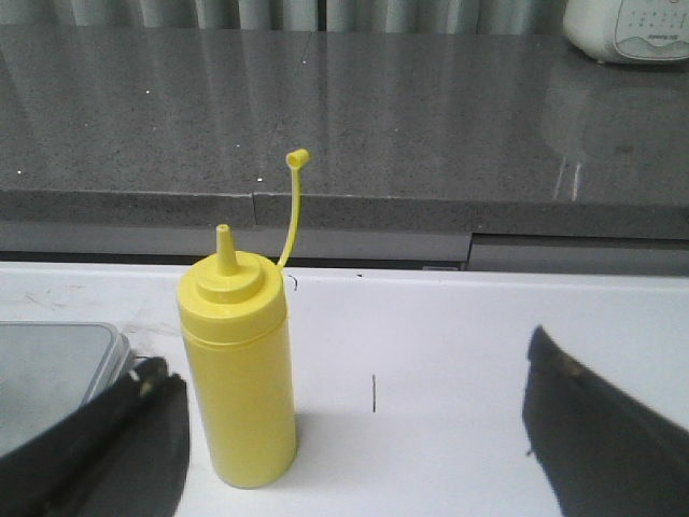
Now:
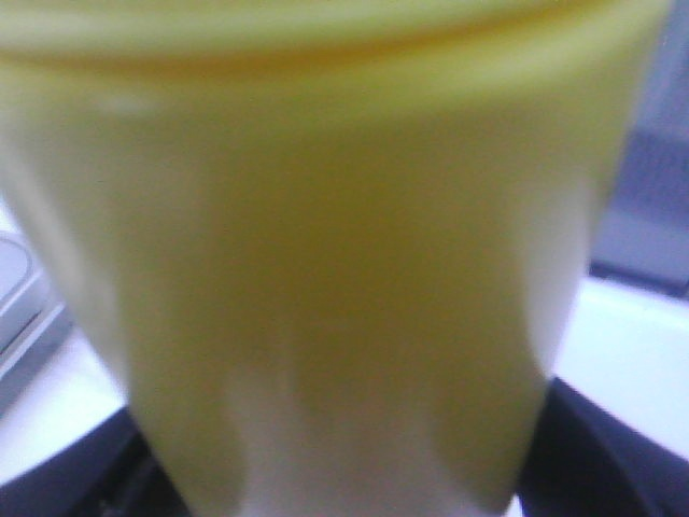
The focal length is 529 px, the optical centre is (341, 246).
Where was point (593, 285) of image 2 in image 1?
[415, 274]
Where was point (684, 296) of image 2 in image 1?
[469, 269]
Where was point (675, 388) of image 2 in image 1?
[450, 323]
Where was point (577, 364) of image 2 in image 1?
[397, 321]
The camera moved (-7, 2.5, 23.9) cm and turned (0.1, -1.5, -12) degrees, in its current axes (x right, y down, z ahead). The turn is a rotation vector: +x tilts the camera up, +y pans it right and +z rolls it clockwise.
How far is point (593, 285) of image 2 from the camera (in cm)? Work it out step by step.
Match in image 1: (415, 274)
Lens distortion: small
Corrected for the turn = (415, 274) rotated by (-0.1, 1.5, 12) degrees = (422, 291)
Parallax in x = 422 − 593 = -171 px
Pixels from centre = 422 − 341 = 81 px
Depth = (focal length × move right − pixels from centre × move ahead) / parallax = (529 × (-7) − 81 × 23.9) / (-171) = (-3703 − 1935.9) / (-171) = -5638.9 / (-171) = 33.0 cm
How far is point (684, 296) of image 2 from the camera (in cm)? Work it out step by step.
Match in image 1: (469, 269)
Lens distortion: small
Corrected for the turn = (469, 269) rotated by (-0.1, 1.5, 12) degrees = (476, 298)
Parallax in x = 476 − 684 = -208 px
Pixels from centre = 476 − 341 = 135 px
Depth = (focal length × move right − pixels from centre × move ahead) / parallax = (529 × (-7) − 135 × 23.9) / (-208) = (-3703 − 3226.5) / (-208) = -6929.5 / (-208) = 33.3 cm
